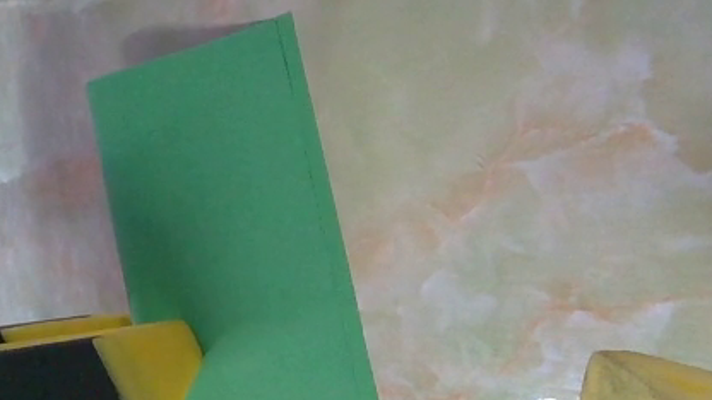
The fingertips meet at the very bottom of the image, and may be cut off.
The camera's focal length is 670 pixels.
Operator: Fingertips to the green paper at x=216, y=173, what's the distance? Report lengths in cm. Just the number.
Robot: 12.7
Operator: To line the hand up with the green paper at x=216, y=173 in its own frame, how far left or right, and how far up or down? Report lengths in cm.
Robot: left 2.0, down 3.1
